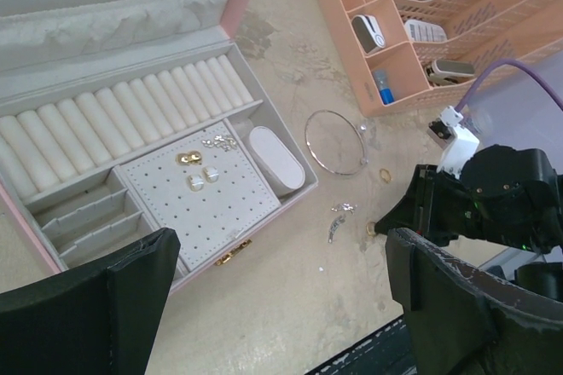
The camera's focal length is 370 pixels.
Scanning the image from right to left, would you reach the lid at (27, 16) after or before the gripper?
after
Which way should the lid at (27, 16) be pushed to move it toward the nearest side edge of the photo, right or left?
left
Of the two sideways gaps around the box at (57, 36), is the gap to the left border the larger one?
no
